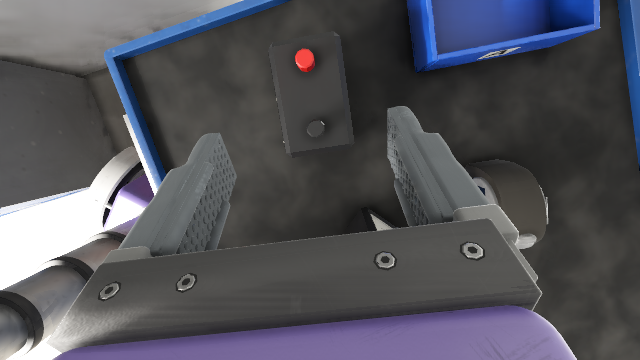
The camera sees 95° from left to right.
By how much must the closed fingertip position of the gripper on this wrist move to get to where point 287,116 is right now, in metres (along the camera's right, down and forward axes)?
(-0.016, -0.026, 0.052)

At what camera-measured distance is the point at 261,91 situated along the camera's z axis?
280 mm

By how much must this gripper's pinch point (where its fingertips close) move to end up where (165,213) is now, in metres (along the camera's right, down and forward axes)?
(-0.046, 0.030, -0.053)

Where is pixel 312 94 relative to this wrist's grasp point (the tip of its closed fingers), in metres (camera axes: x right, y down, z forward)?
(0.002, -0.040, 0.049)

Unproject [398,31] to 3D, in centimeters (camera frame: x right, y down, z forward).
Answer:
(7.1, -13.4, 26.5)

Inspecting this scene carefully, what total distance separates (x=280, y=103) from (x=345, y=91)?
4.6cm

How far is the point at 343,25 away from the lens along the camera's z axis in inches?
10.49

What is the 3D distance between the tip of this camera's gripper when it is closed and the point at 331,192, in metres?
0.146

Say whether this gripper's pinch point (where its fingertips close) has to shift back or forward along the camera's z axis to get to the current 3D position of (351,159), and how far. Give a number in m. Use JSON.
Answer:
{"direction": "forward", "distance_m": 0.135}

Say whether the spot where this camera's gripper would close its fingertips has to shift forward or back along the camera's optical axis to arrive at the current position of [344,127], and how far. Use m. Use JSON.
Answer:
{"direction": "forward", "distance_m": 0.051}

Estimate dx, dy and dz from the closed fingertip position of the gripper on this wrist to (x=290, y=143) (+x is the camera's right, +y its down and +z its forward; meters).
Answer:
(-0.014, -0.007, 0.055)

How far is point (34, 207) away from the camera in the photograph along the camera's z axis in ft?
4.449

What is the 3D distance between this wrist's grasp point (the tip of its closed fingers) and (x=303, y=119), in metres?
0.057

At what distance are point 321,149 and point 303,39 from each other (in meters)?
0.074

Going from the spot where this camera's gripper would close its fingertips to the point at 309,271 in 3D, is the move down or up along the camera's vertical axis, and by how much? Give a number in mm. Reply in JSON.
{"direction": "down", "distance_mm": 38}

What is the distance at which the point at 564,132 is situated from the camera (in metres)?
0.273

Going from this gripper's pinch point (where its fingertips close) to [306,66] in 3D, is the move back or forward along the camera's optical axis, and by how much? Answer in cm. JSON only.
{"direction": "forward", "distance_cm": 3.2}

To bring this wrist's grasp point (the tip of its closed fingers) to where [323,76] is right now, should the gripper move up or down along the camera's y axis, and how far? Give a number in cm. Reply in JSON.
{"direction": "up", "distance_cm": 5.2}

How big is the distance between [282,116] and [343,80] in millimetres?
49

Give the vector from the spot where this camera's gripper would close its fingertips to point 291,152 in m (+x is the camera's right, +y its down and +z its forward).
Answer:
(-0.013, -0.001, 0.056)
